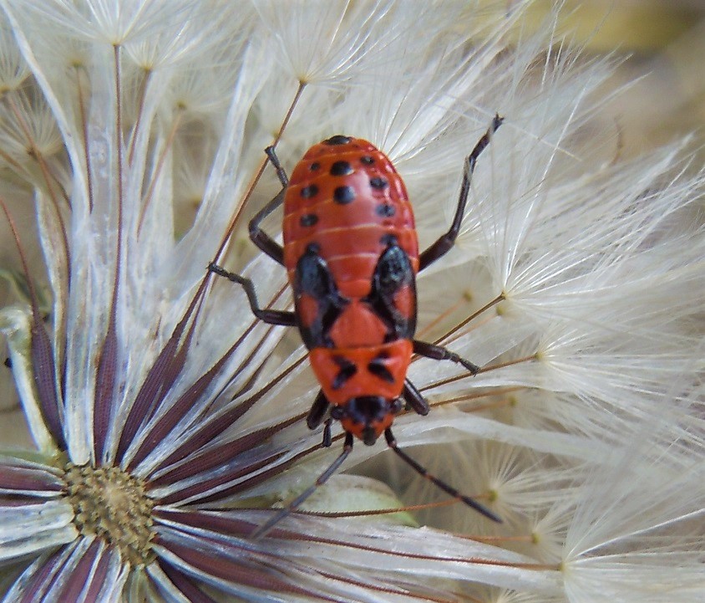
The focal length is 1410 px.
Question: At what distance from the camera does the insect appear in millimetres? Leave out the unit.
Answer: 46

